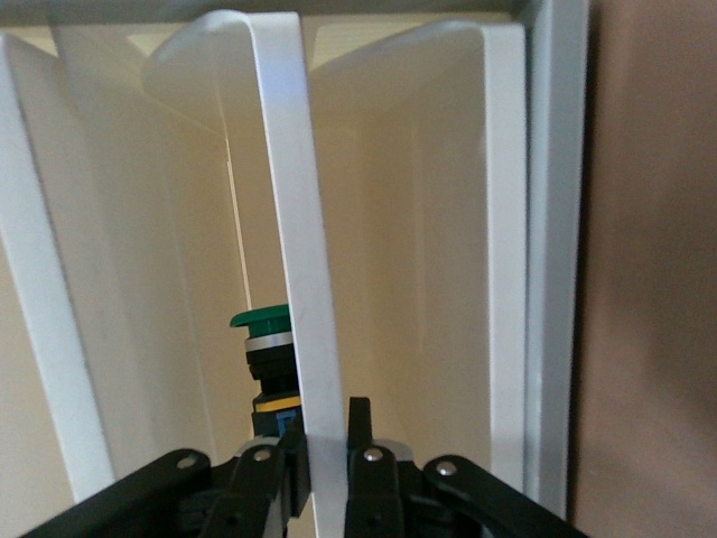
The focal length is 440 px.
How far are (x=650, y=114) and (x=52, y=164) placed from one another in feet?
0.503

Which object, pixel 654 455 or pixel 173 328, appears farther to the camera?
pixel 173 328

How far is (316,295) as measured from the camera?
0.120 meters

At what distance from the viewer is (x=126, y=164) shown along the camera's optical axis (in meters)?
0.156

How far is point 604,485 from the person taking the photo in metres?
0.138

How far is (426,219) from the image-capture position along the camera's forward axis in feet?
0.754

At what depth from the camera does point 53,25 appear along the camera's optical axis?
0.366 feet

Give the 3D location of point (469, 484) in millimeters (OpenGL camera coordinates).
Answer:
(26, -51, -104)

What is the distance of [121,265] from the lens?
145 millimetres

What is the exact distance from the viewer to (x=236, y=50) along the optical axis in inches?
5.14

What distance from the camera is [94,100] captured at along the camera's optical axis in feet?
0.448

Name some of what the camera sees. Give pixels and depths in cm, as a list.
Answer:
- green-capped button (264,321): 18.3 cm

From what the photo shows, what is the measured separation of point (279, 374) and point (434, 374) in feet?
0.357

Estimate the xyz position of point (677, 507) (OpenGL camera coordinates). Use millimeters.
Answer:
(80, -59, -110)

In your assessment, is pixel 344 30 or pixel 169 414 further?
pixel 169 414

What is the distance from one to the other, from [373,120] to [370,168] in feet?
0.136

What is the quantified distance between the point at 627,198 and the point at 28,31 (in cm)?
16.6

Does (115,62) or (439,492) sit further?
(115,62)
